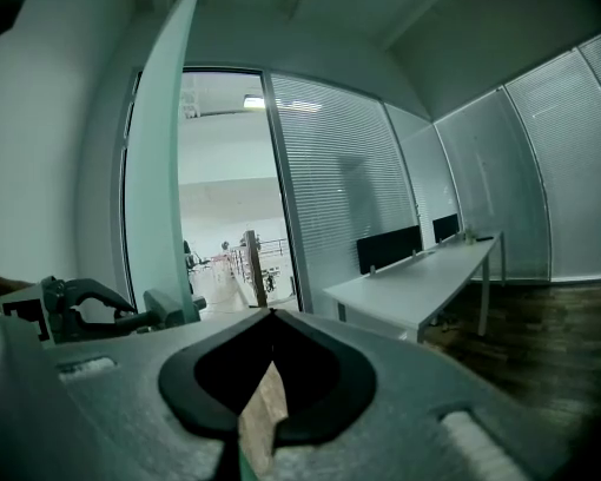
point column 360, row 199 distance from viewpoint: 126 cm
depth to point column 343, row 205: 119 cm
which nearer point column 319, row 267 vs point column 253, row 193: Point column 319, row 267
point column 192, row 145 range from camera: 222 cm
distance from camera to point column 371, row 112: 140 cm
point column 252, row 265 distance from lens: 280 cm
